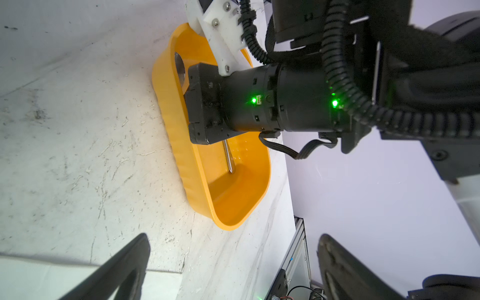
the yellow tub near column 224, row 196 L/R of the fingertips - left
estimated depth of the yellow tub - 29.2 centimetres
